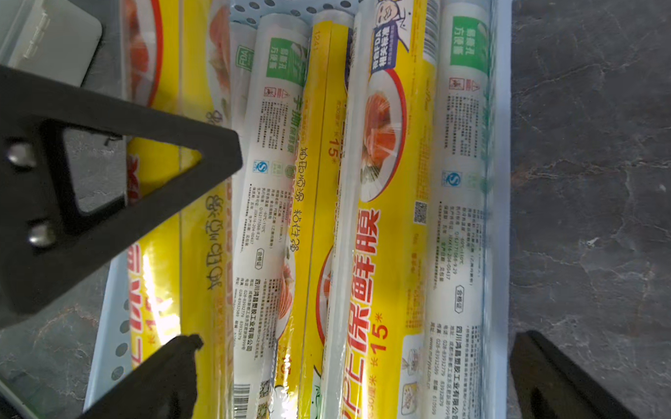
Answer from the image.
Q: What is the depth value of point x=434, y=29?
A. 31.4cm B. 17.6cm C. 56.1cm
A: B
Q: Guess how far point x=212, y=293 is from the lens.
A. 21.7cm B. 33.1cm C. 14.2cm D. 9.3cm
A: C
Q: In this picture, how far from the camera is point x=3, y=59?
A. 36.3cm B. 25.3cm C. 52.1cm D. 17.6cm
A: A
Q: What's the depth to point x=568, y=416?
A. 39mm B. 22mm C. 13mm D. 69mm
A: D
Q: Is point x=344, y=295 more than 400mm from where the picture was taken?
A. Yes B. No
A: B
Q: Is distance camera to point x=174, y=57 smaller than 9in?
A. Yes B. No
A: A
